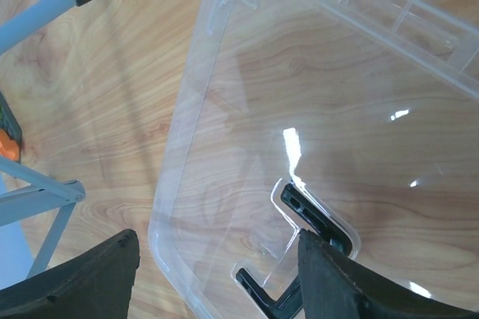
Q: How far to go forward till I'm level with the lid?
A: 37 mm
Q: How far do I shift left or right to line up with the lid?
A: 61 mm right
